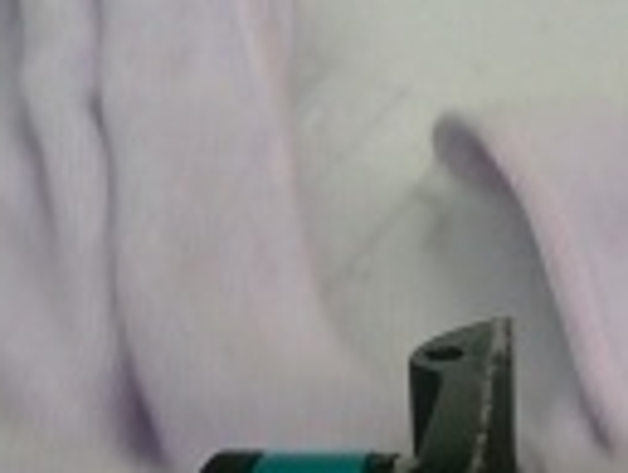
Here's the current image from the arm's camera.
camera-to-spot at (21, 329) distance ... 8 inches
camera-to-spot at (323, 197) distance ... 9 inches
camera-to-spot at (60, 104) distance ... 8 inches
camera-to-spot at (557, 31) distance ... 10 inches
